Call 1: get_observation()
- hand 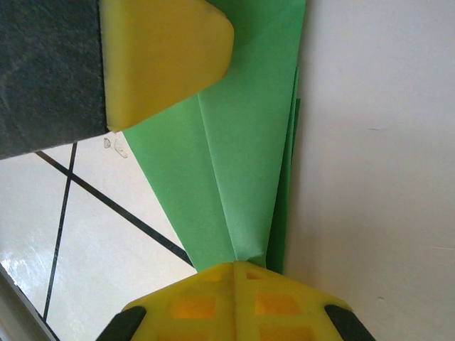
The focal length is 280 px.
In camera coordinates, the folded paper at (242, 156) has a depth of 3.4 in.
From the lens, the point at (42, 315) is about 7.0 in away.
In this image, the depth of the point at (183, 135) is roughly 4.0 in.
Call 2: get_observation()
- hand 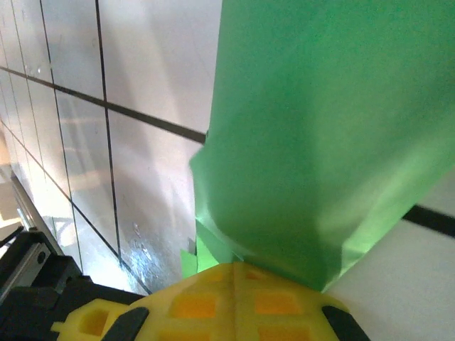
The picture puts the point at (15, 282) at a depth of 5.1 in.
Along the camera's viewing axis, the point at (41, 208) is 15.5 in out.
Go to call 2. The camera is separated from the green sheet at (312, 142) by 2.5 in.
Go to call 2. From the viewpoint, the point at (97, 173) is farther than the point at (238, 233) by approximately 3.7 in.
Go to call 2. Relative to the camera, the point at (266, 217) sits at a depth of 3.1 in.
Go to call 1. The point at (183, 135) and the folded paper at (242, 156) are 1.0 in apart.
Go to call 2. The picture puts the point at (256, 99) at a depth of 2.8 in.
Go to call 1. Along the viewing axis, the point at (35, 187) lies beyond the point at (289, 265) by 3.5 in.
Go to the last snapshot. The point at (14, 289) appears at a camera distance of 4.7 in.
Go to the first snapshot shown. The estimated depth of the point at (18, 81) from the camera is 2.0 in.
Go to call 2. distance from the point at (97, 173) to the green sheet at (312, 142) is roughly 6.2 in
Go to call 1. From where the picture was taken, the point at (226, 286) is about 2.9 in away.
